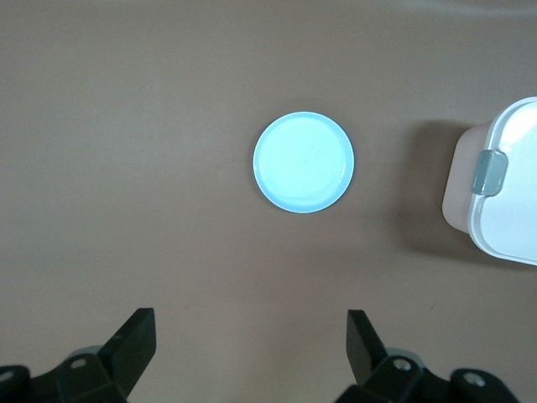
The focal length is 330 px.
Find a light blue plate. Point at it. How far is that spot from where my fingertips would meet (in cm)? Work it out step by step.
Where the fingertips would meet: pixel (250, 328), depth ≈ 16.4 cm
Light blue plate: pixel (303, 155), depth ≈ 61.5 cm
Ahead = object depth - fingertip depth = 61.5 - 16.4 = 45.1 cm
Right of the fingertips ≈ 7.1 cm
Down from the fingertips ≈ -15.5 cm
Distance = √(ahead² + right² + down²) = √(45.1² + 7.1² + (-15.5)²) = 48.2 cm
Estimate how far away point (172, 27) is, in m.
0.597
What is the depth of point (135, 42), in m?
0.600
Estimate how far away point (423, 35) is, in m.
0.595
